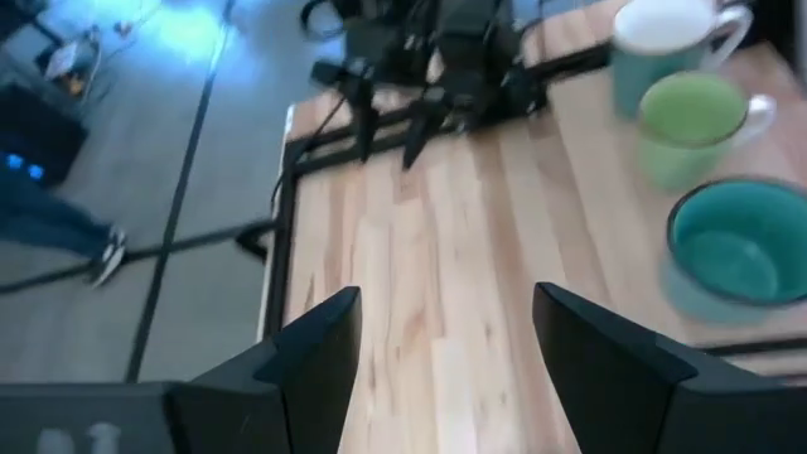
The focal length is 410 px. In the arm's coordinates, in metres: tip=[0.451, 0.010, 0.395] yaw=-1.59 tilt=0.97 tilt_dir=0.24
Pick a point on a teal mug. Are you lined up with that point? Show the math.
Teal mug: at (665, 29)
Where the gripper would land if lowered straight down: (551, 444)
Offset right in the image ≈ 0.185 m
Offset up in the image ≈ 0.345 m
Image right, in the arm's axes = (cos(yaw), sin(yaw)) = (cos(-1.59), sin(-1.59)) = (-0.019, -1.000)
Image up, in the arm's axes = (-sin(yaw), cos(yaw)) = (1.000, -0.019)
Move = offset right × image right + offset up × image up = 0.185 × (-0.019, -1.000) + 0.345 × (1.000, -0.019) = (0.341, -0.192) m
New position = tip + move = (0.451, 0.010) + (0.341, -0.192) = (0.792, -0.182) m
Distance to move = √(0.341² + (-0.192)²) = 0.391 m
Lined up (within 0.02 m)? 0.391 ≥ 0.02, so no
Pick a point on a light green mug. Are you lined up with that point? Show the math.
Light green mug: at (701, 117)
Where the gripper would land if lowered straight down: (551, 444)
Offset right in the image ≈ 0.192 m
Offset up in the image ≈ 0.252 m
Image right, in the arm's axes = (cos(yaw), sin(yaw)) = (cos(-1.59), sin(-1.59)) = (-0.019, -1.000)
Image up, in the arm's axes = (-sin(yaw), cos(yaw)) = (1.000, -0.019)
Move = offset right × image right + offset up × image up = 0.192 × (-0.019, -1.000) + 0.252 × (1.000, -0.019) = (0.248, -0.197) m
New position = tip + move = (0.451, 0.010) + (0.248, -0.197) = (0.699, -0.187) m
Distance to move = √(0.248² + (-0.197)²) = 0.317 m
Lined up (within 0.02 m)? 0.317 ≥ 0.02, so no
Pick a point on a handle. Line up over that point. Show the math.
Handle: at (760, 117)
Where the gripper would land if lowered straight down: (551, 444)
Offset right in the image ≈ 0.239 m
Offset up in the image ≈ 0.246 m
Image right, in the arm's axes = (cos(yaw), sin(yaw)) = (cos(-1.59), sin(-1.59)) = (-0.019, -1.000)
Image up, in the arm's axes = (-sin(yaw), cos(yaw)) = (1.000, -0.019)
Move = offset right × image right + offset up × image up = 0.239 × (-0.019, -1.000) + 0.246 × (1.000, -0.019) = (0.241, -0.244) m
New position = tip + move = (0.451, 0.010) + (0.241, -0.244) = (0.692, -0.234) m
Distance to move = √(0.241² + (-0.244)²) = 0.343 m
Lined up to begin with (within 0.02 m)? 0.343 ≥ 0.02, so no
